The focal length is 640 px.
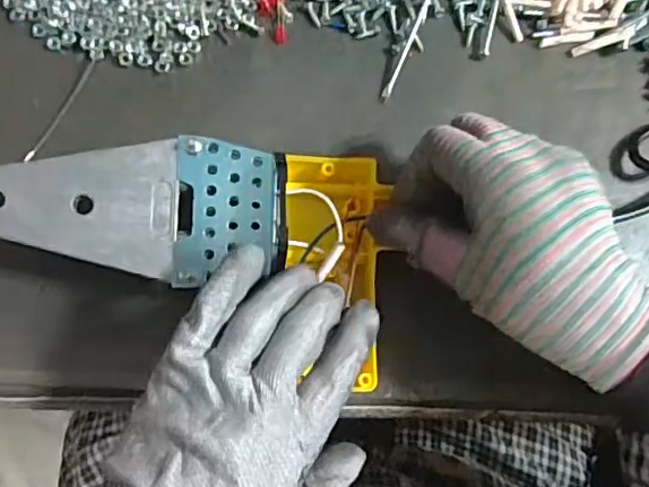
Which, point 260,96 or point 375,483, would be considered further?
point 375,483

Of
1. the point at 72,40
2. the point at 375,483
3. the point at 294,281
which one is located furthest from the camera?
the point at 375,483

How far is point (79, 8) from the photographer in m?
0.339

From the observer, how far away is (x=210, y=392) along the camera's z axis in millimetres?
259

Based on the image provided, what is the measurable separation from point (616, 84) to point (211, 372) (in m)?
0.285

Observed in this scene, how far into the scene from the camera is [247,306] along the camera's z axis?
0.273m

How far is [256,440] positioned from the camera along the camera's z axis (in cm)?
25.2

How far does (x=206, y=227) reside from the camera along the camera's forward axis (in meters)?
0.297

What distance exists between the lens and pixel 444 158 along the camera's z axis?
280 mm

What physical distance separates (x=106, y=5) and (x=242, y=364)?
0.207 meters

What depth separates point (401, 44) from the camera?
359 millimetres

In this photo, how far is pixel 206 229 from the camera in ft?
0.973

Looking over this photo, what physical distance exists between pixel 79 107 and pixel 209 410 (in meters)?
0.180

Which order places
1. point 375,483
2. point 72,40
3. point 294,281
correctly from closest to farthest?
point 294,281 → point 72,40 → point 375,483

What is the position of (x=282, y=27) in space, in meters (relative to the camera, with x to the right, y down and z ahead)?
(-0.023, -0.118, 0.355)

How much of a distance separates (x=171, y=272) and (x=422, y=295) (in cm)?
13.3

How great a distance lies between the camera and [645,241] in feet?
1.168

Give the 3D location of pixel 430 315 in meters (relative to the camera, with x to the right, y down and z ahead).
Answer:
(0.056, 0.039, 0.342)

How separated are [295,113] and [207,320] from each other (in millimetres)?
138

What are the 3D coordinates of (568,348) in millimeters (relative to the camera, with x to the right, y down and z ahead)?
(101, 44, 265)

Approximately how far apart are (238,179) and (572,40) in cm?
21.1

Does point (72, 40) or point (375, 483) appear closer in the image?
point (72, 40)
